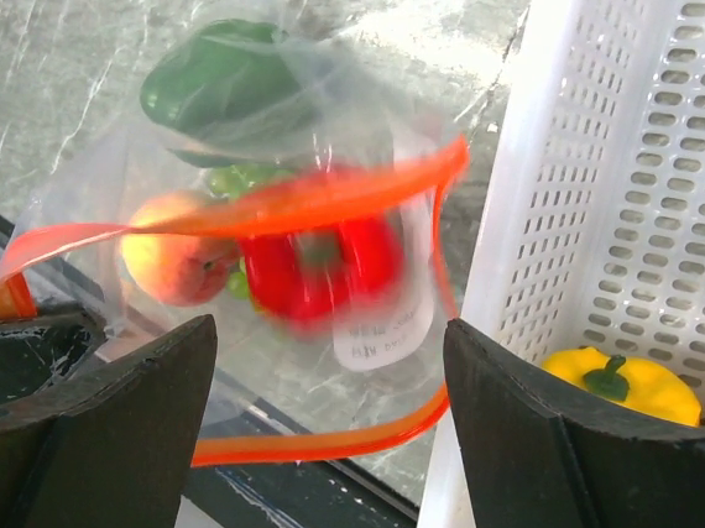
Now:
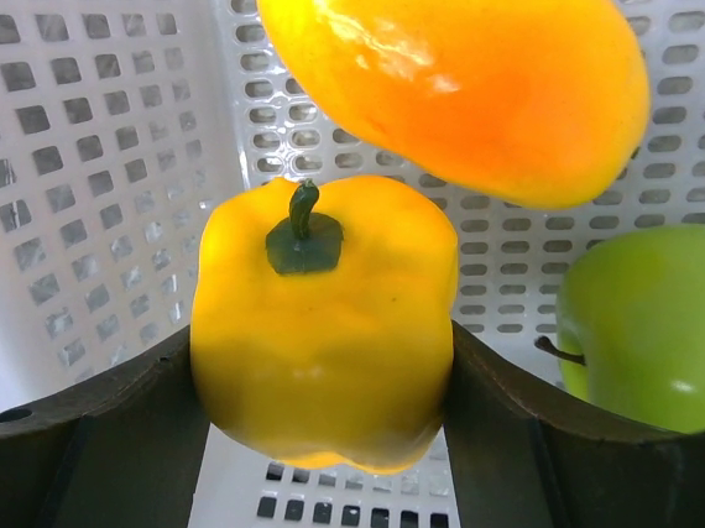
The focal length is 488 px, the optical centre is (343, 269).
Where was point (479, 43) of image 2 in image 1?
out of view
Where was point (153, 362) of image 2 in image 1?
on the gripper
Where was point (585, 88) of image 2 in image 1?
out of view
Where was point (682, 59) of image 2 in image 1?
out of view
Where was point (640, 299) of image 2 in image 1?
out of view
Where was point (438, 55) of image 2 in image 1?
out of view
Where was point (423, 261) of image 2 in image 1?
out of view
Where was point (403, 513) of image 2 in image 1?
out of view
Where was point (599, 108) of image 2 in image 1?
out of view
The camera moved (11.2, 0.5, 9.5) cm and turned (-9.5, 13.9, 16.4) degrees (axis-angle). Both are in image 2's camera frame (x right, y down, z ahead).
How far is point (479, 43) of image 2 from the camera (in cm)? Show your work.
In image 1: out of view, so can't triangulate
Depth ≈ 11.6 cm
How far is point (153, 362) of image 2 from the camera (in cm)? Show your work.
In image 1: it moves with the camera, so can't triangulate
Depth ≈ 10.5 cm
